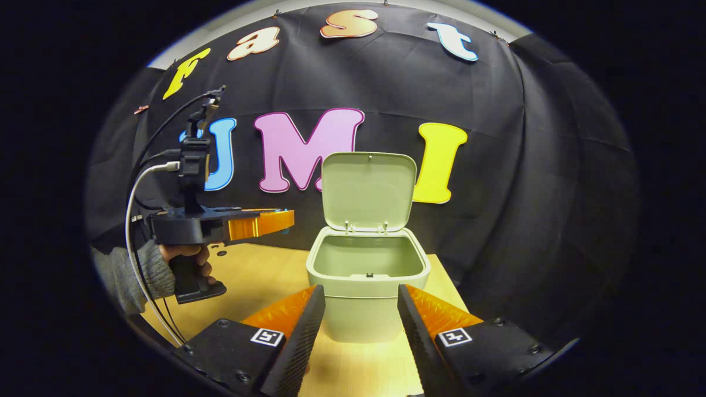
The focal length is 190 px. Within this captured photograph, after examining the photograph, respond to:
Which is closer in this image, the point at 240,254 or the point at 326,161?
the point at 326,161

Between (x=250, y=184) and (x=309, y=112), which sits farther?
(x=250, y=184)

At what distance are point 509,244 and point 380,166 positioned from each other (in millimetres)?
605

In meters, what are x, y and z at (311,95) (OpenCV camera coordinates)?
(-0.131, -0.360, 0.486)

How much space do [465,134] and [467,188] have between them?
213mm

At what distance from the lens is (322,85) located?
1.554ft

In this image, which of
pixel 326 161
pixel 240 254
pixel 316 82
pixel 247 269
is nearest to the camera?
pixel 326 161

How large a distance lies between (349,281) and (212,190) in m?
0.709

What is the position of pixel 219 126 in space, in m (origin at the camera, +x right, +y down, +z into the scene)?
(-0.473, -0.298, 0.495)

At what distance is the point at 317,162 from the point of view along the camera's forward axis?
57.5 cm

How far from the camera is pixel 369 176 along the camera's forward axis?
381mm

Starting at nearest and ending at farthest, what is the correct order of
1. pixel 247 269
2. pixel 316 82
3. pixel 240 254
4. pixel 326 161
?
pixel 326 161
pixel 316 82
pixel 247 269
pixel 240 254

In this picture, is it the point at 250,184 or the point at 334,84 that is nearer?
the point at 334,84

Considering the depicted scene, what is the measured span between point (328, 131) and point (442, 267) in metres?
0.706

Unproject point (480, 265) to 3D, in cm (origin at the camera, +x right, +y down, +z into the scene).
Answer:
(55.6, 32.5, 63.7)

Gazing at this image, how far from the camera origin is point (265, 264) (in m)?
0.659

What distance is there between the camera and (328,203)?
0.412 meters

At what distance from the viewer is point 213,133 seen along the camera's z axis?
1.651 ft

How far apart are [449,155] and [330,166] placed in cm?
39.2

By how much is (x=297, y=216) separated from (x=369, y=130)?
1.402ft

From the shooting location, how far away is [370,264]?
48.4 cm

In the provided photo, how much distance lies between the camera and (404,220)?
0.419 meters

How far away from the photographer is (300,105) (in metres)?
0.500
